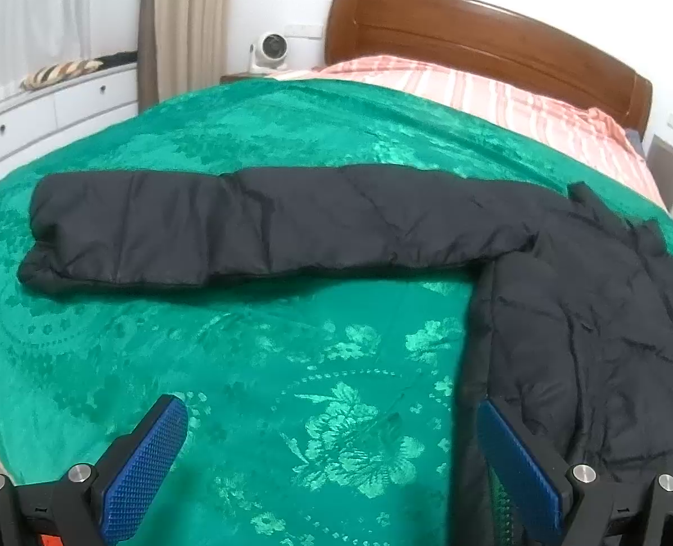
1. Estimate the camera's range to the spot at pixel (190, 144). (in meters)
Close to 0.431m.
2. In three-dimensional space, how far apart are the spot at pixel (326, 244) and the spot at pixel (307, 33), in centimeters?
Looks like 214.2cm.
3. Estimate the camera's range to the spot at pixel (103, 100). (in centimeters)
Close to 137.9cm.
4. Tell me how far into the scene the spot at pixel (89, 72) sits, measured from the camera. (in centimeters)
The spot at pixel (89, 72) sits about 122.1cm away.
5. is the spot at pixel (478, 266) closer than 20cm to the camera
No.
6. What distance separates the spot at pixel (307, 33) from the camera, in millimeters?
The spot at pixel (307, 33) sits about 1784mm away.
